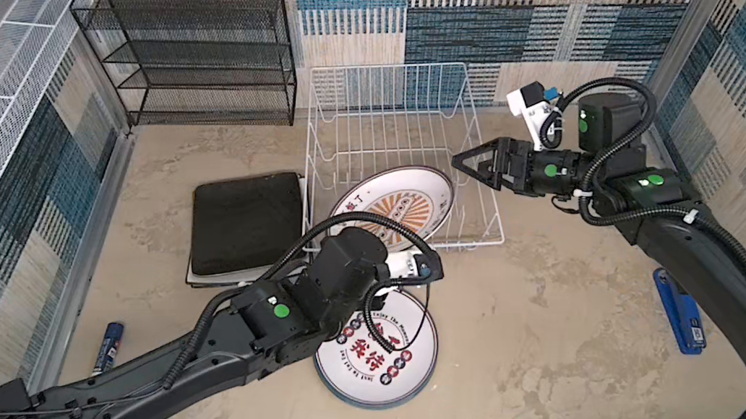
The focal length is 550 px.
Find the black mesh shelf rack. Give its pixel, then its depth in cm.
(183, 43), 111.4 cm
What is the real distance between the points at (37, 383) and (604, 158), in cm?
94.5
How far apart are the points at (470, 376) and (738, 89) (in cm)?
69.2
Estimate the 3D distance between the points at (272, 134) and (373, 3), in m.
0.376
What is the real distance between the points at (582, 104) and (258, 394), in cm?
63.5
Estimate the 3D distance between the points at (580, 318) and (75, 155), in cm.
98.0
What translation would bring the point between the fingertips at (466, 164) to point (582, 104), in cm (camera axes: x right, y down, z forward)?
10.8, -6.9, -13.7
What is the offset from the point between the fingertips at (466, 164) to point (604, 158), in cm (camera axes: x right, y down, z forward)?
12.2, -0.6, -16.6
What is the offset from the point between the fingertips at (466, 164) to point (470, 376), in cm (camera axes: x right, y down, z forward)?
2.2, 33.3, 9.0
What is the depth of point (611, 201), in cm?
58.3
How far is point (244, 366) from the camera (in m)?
0.503
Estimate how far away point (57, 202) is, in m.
1.008
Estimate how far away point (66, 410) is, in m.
0.429
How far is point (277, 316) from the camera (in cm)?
53.9
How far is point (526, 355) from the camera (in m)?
0.883
